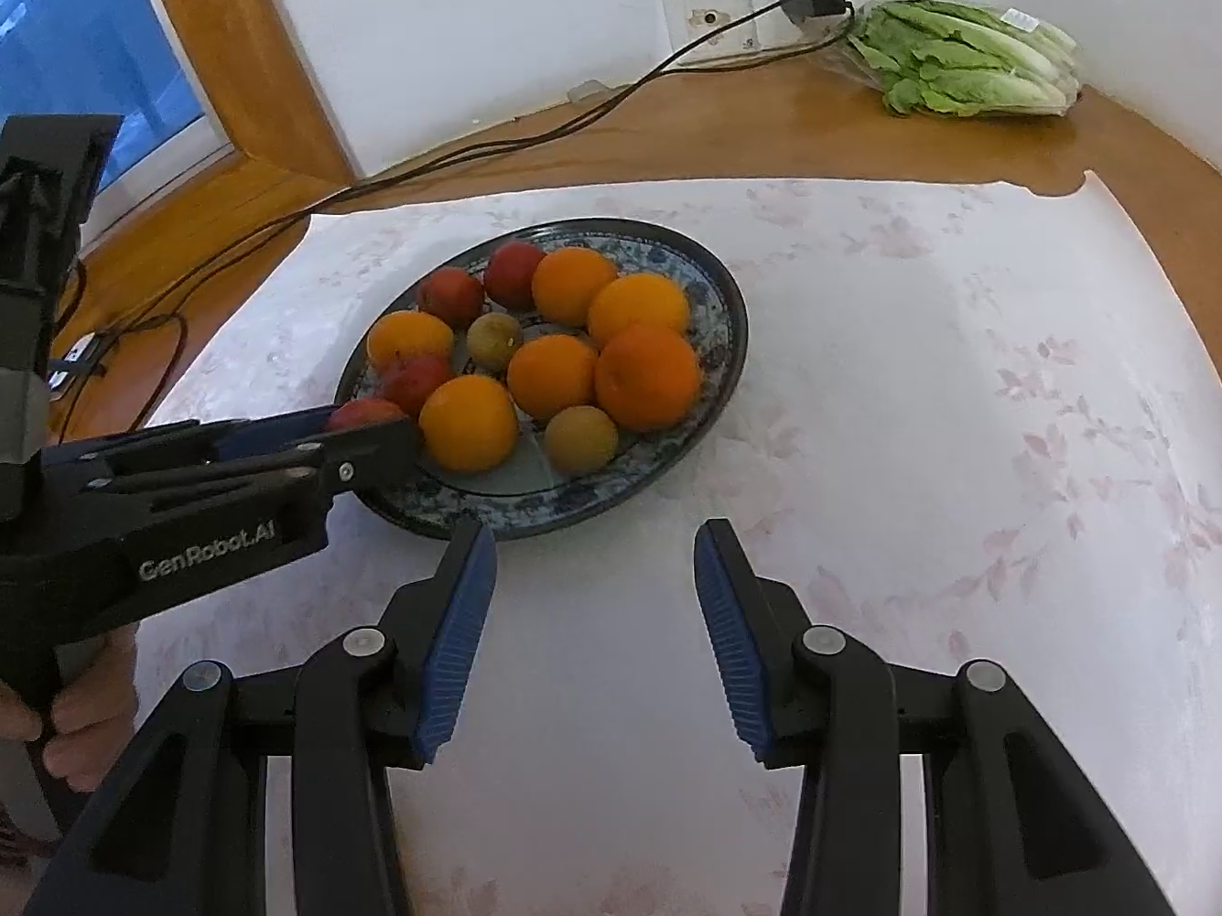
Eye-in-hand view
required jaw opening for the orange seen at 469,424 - 0.035 m
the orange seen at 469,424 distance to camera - 0.187 m
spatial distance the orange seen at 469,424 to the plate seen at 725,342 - 0.096 m
